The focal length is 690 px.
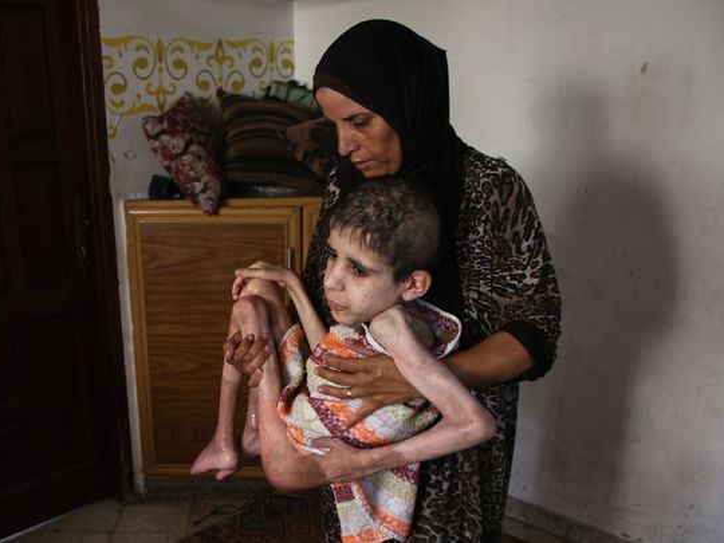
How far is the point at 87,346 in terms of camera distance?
8.45 ft

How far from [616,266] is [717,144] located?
470 millimetres

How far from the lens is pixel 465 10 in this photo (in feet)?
7.79

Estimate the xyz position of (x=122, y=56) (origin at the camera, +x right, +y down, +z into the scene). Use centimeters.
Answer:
(-82, -73, 233)

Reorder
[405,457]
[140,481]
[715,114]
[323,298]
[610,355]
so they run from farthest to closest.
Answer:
[140,481], [610,355], [715,114], [323,298], [405,457]

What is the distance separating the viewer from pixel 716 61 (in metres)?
1.92

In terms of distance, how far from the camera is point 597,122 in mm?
2153

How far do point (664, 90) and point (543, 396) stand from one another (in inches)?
43.2

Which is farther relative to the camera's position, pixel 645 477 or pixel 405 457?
pixel 645 477

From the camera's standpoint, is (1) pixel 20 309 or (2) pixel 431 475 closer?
(2) pixel 431 475

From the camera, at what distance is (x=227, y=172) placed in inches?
97.4

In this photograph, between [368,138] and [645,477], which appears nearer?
[368,138]

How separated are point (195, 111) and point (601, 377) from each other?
66.1 inches

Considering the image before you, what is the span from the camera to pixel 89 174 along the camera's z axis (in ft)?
7.93

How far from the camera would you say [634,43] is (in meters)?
2.04

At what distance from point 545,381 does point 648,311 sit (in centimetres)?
46

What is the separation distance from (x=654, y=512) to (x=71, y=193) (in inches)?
89.2

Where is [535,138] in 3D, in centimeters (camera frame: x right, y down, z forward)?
(57, -44, 229)

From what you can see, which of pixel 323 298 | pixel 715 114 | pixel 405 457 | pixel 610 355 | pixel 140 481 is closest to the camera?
pixel 405 457

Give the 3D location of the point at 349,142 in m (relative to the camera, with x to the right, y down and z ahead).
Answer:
(-0.02, -0.22, 1.20)

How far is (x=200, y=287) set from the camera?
2471 mm

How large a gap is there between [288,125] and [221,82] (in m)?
0.35

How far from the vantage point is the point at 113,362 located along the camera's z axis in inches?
102
